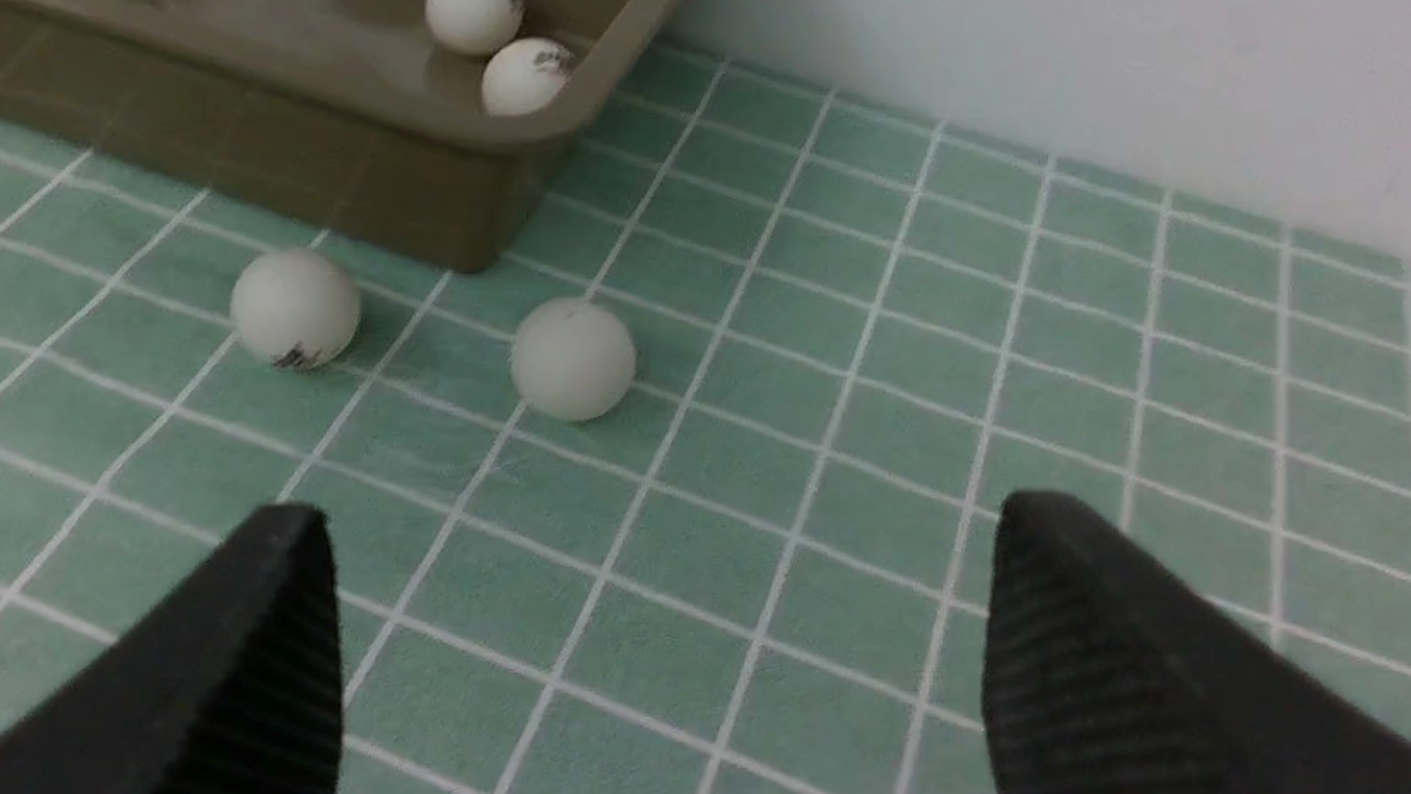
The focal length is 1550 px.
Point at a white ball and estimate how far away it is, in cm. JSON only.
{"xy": [573, 356], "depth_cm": 48.2}
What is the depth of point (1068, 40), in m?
0.63
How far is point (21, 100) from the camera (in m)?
0.57
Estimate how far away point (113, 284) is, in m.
0.53
